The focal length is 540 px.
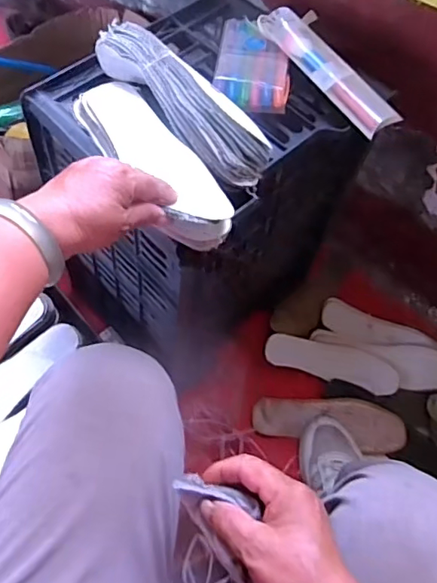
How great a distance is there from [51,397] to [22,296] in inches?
4.91

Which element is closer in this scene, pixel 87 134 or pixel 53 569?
pixel 53 569

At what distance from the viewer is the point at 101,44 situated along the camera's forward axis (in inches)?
21.24

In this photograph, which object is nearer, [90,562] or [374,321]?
[90,562]

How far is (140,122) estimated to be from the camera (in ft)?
1.76

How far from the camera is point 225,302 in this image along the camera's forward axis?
801mm

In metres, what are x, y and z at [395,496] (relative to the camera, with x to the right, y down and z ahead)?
(0.124, 0.142, 0.424)

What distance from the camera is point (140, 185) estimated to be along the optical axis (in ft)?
1.33

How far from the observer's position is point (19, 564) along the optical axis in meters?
0.41

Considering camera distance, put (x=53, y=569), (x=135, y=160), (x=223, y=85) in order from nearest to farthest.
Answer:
1. (x=53, y=569)
2. (x=135, y=160)
3. (x=223, y=85)

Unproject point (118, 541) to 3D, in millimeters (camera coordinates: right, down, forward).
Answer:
(-79, 187, 435)

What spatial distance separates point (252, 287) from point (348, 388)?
23.9 cm

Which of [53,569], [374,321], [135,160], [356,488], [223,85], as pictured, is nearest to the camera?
[53,569]

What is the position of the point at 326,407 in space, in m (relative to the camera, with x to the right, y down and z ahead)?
(0.166, 0.176, 0.911)

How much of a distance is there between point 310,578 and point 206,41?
0.56m

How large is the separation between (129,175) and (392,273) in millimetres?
753

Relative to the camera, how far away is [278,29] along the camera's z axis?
0.61 m

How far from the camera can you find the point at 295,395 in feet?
3.01

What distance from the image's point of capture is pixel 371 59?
74.6cm

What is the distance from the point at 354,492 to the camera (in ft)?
1.49

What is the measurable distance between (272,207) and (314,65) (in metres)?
0.17

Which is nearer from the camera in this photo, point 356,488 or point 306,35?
point 356,488

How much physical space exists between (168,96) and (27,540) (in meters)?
0.40
